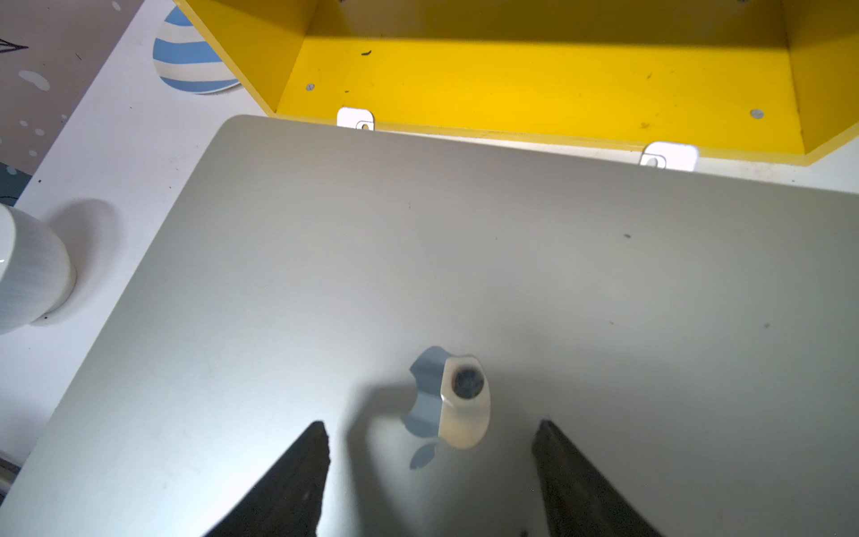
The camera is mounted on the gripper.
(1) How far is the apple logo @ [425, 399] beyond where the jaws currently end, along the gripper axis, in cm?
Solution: 1.4 cm
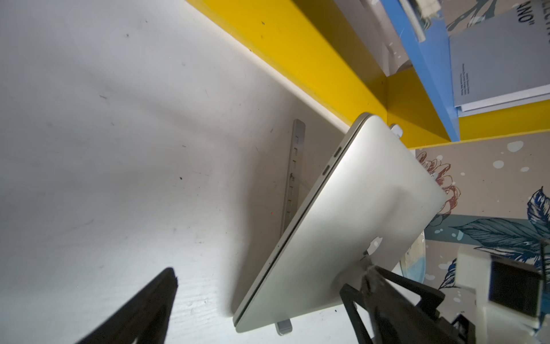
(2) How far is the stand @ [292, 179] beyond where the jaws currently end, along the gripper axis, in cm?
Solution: 16.8 cm
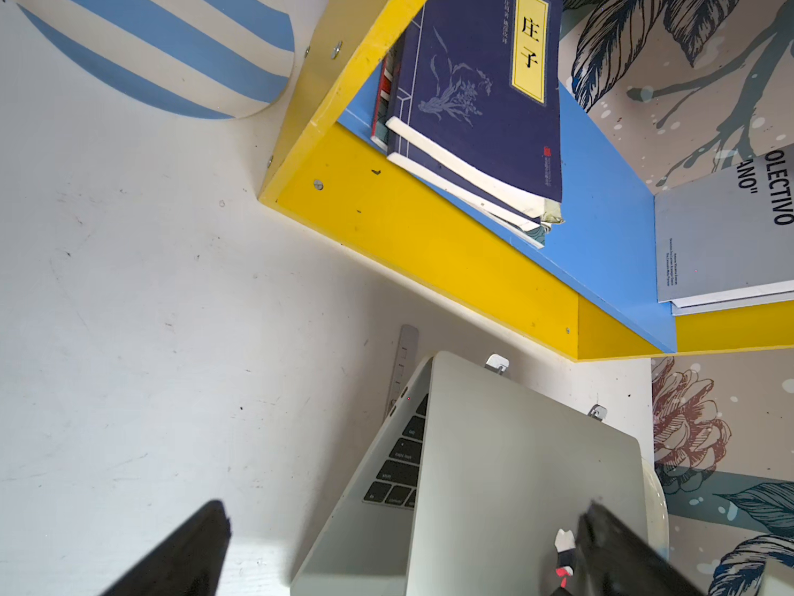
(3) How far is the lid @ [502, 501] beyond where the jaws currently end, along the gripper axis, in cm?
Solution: 10.1 cm
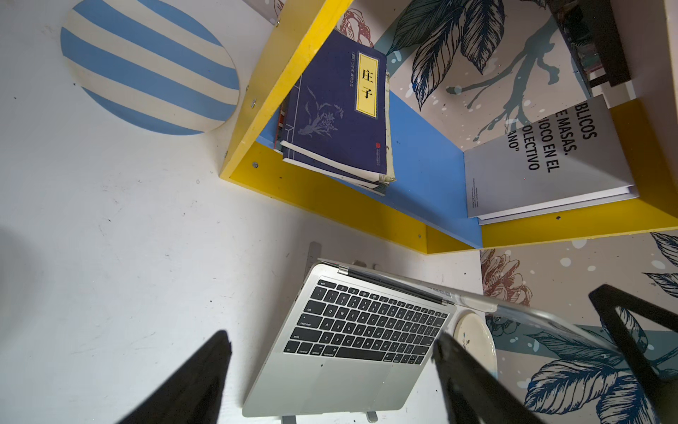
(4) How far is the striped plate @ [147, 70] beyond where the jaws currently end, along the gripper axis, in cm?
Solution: 31.4 cm
